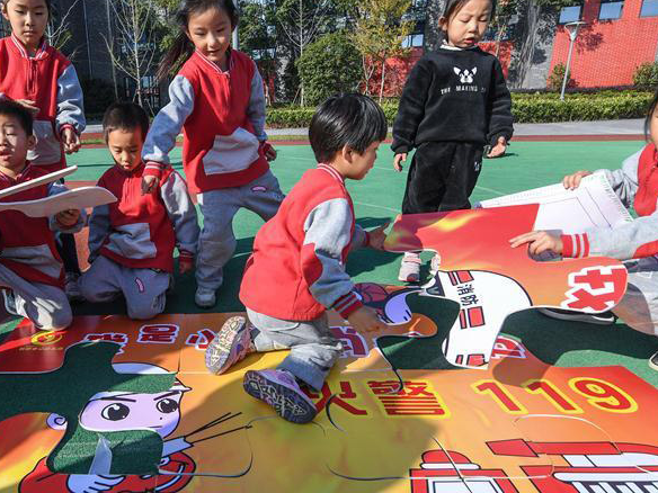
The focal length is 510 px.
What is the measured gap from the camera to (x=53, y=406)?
6.67ft

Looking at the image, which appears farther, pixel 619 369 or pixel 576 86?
pixel 576 86

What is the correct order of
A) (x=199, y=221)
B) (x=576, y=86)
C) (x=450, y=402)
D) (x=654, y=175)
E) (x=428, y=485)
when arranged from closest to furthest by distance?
(x=428, y=485) < (x=450, y=402) < (x=654, y=175) < (x=199, y=221) < (x=576, y=86)

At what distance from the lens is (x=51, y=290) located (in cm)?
268

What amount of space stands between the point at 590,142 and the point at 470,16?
11.4 metres

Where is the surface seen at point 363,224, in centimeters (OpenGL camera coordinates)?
(33, 21, -526)

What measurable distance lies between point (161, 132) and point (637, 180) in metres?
2.56

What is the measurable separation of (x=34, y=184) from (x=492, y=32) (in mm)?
28413

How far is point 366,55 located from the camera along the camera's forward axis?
23.3 metres

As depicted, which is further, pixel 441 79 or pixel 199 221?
pixel 199 221

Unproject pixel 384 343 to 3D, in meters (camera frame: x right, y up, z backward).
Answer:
(0.29, -0.53, -2.74)

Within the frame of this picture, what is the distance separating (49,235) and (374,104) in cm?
199

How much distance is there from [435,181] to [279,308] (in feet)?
5.95

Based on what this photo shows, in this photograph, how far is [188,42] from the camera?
324 cm

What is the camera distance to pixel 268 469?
5.64 feet

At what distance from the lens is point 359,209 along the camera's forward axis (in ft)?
19.1

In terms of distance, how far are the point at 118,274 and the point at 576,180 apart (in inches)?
104

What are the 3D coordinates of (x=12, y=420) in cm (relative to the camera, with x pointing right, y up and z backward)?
(-127, -70, -188)

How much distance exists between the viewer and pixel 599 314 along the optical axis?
10.3 ft

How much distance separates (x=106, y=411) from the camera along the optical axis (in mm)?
2015

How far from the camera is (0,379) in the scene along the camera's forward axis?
2.22m

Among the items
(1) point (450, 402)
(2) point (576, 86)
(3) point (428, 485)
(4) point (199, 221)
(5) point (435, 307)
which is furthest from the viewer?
(2) point (576, 86)

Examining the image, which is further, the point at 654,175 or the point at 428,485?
the point at 654,175
